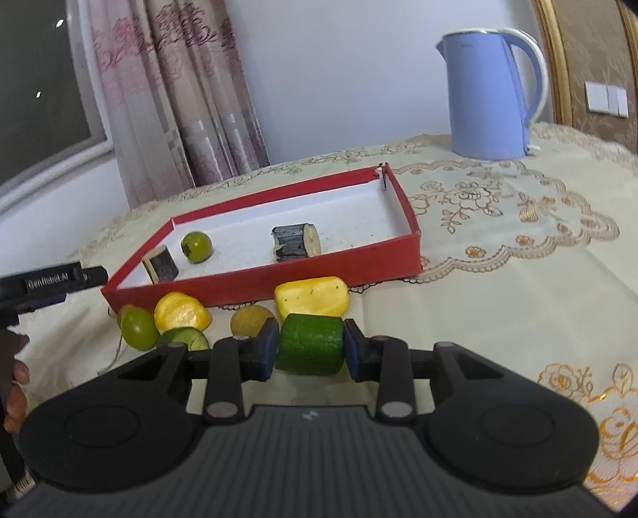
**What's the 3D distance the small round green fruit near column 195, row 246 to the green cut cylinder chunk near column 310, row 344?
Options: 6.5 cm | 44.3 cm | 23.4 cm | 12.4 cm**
23.4 cm

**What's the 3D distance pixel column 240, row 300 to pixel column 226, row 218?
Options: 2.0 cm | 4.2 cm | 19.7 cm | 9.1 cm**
19.7 cm

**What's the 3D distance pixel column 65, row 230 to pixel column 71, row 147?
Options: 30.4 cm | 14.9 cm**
30.4 cm

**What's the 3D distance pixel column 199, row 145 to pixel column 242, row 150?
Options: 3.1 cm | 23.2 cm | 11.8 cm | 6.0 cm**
23.2 cm

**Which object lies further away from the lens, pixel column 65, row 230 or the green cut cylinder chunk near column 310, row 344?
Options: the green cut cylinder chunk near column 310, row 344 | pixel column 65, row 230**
pixel column 65, row 230

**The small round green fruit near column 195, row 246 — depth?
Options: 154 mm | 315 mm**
315 mm

